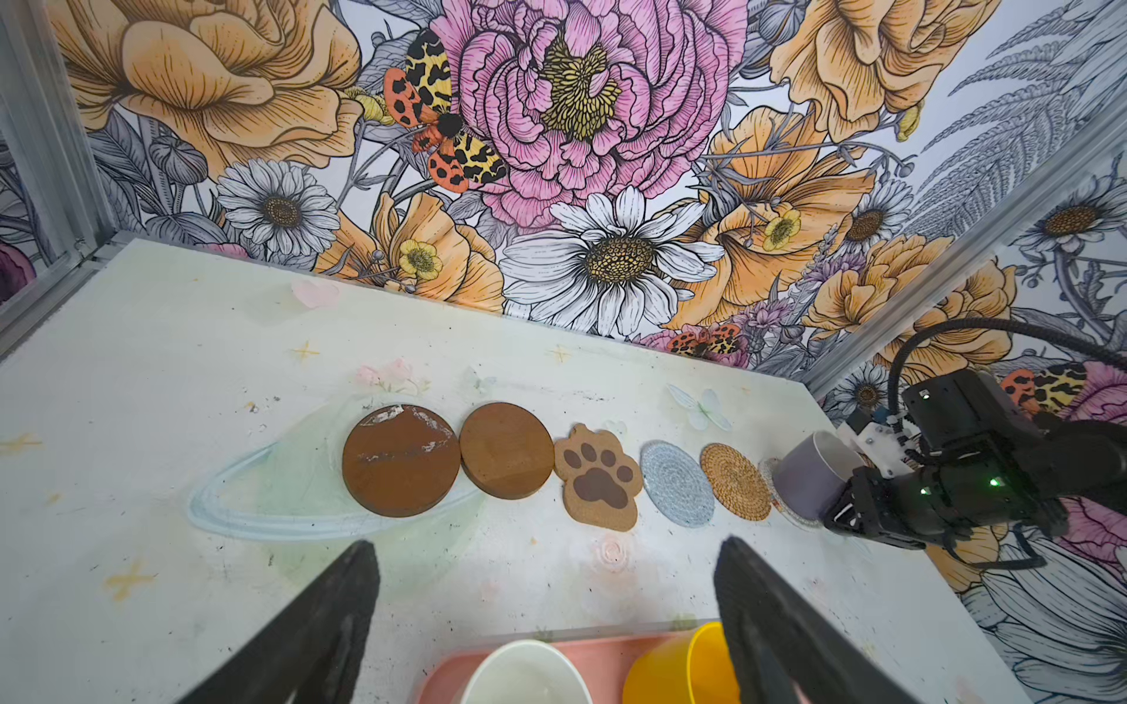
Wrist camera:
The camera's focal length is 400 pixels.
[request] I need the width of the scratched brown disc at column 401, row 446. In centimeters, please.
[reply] 10.5 centimeters.
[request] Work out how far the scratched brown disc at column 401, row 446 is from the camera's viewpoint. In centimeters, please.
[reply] 39.1 centimeters.
